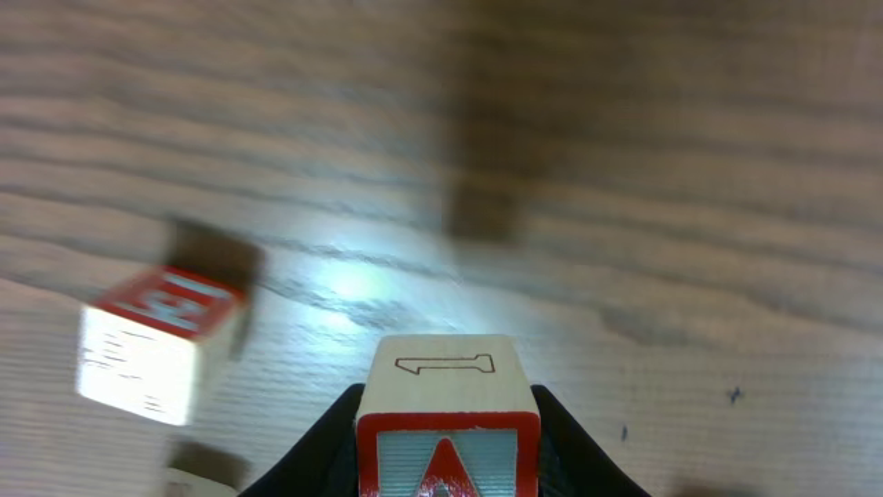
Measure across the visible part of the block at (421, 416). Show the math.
Real span ≈ 2.9 cm
Edges: (356, 416), (538, 416)
Span in the image = 538 - 356 = 182 px
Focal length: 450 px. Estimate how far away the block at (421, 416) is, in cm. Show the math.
Distance from the camera = focal length × real span / span in the image = 450 × 2.9 / 182 = 7.2 cm
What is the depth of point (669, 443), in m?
0.155
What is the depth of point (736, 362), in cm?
14.3
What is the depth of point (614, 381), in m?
0.147
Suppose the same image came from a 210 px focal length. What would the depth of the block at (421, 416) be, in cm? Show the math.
Distance from the camera = focal length × real span / span in the image = 210 × 2.9 / 182 = 3.3 cm
